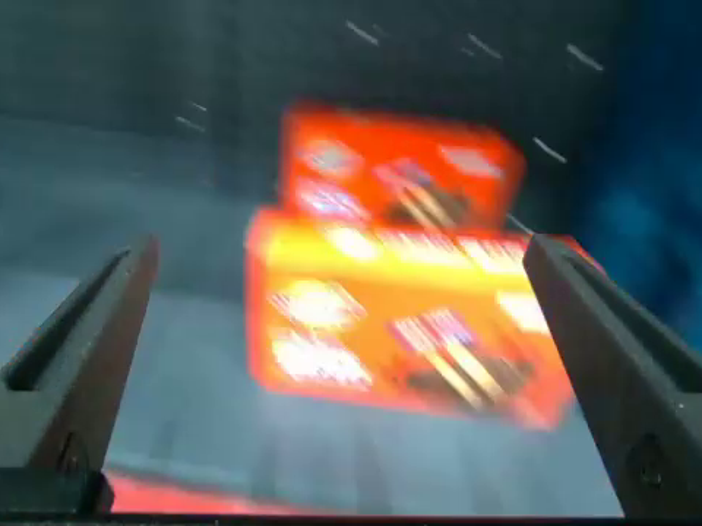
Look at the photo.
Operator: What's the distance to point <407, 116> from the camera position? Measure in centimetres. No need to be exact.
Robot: about 44 cm
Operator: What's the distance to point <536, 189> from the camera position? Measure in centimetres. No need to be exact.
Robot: about 49 cm
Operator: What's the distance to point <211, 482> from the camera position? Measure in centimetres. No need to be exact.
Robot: about 24 cm
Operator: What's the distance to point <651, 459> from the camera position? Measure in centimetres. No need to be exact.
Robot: about 8 cm
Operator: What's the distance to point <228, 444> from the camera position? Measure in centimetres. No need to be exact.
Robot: about 26 cm
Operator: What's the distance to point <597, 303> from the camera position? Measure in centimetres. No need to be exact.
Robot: about 10 cm
